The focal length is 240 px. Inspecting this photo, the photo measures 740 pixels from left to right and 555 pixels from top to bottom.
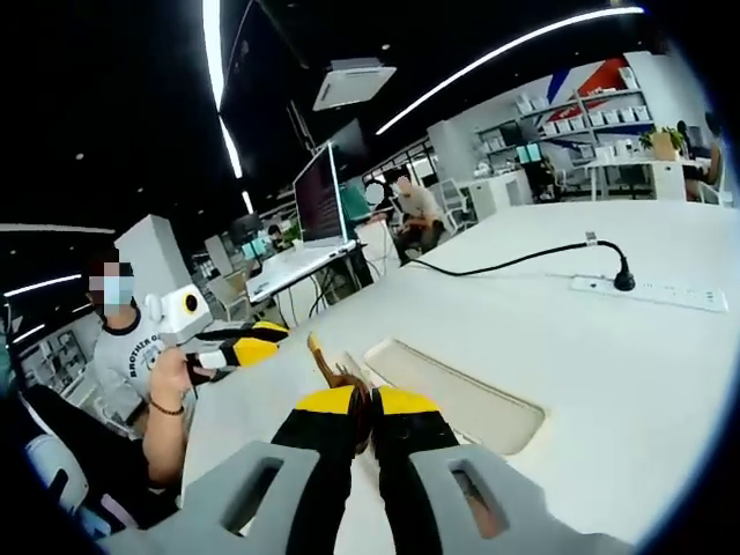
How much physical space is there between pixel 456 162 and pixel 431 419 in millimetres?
6005

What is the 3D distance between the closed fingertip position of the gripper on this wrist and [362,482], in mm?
117

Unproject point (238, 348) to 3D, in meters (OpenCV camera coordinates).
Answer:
(-0.139, 0.078, 0.232)

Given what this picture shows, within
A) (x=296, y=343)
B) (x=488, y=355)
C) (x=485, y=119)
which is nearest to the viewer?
(x=488, y=355)

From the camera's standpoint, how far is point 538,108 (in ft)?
9.554

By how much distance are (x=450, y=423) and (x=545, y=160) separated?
4.108 meters

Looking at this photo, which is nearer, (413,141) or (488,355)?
(488,355)

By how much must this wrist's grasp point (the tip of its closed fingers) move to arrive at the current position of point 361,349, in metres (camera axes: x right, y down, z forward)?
(-0.019, 0.054, 0.227)

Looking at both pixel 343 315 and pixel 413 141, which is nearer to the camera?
pixel 343 315

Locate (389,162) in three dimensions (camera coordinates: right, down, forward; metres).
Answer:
(0.551, -2.805, 5.507)

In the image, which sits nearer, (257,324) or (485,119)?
(257,324)

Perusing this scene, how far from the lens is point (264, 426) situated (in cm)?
25.0

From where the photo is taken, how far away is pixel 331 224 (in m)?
0.579

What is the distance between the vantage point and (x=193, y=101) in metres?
1.648

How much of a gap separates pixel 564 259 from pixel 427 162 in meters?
5.778

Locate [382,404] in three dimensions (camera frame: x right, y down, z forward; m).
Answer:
(0.006, 0.051, 0.089)

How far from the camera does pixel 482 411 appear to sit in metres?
0.173

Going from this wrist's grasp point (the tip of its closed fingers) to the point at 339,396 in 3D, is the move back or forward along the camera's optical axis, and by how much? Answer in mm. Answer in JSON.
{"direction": "back", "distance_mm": 34}

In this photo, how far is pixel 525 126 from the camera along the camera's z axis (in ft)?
8.155

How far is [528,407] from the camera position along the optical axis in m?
0.148

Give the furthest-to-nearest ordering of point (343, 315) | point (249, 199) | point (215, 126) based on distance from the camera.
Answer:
point (249, 199) > point (215, 126) > point (343, 315)

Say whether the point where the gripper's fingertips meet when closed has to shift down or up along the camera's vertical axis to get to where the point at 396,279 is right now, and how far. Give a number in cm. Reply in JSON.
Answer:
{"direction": "up", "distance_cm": 5.0}

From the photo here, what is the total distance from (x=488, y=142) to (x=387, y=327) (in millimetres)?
5606

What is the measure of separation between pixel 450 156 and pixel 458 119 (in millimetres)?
985

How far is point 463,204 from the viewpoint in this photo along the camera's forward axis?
326.5 centimetres

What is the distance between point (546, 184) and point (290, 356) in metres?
4.120

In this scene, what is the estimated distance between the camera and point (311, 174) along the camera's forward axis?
0.628m
